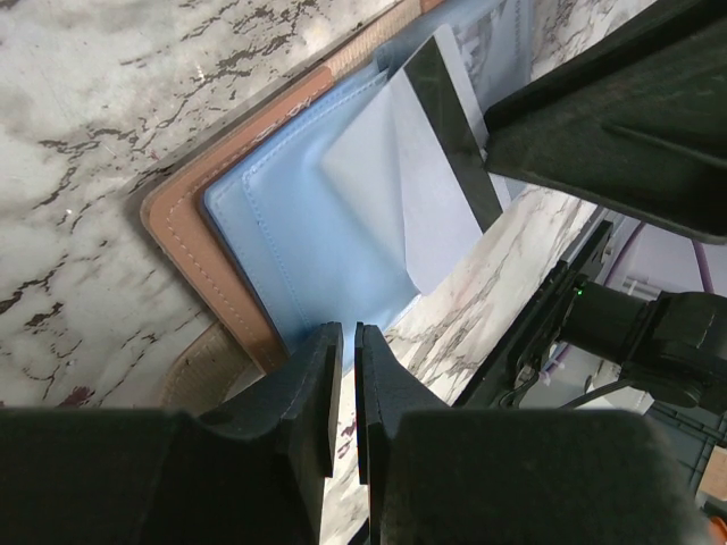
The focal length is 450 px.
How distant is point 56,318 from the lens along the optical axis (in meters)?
0.089

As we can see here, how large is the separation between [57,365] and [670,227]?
17.2 cm

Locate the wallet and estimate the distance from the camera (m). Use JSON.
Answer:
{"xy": [273, 239], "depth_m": 0.110}

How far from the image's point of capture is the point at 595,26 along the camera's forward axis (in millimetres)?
243

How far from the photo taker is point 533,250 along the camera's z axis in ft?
1.011

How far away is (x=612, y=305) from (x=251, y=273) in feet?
1.199

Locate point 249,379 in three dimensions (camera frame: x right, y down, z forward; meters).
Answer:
(-0.036, 0.031, 0.136)

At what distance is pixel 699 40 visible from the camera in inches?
4.54

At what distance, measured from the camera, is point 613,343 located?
0.374 meters

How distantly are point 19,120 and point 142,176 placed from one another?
2.2cm

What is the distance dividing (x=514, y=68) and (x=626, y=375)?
30.2 cm

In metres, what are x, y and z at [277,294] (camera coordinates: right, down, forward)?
(-0.024, 0.004, 0.119)

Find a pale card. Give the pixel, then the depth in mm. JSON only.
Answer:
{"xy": [420, 193], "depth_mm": 149}

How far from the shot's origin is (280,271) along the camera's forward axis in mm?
116

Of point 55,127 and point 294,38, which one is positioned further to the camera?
point 294,38

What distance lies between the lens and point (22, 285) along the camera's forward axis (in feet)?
0.270

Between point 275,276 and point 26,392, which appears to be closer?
point 26,392

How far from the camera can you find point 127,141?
8.7 centimetres

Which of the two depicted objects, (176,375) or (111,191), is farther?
(176,375)
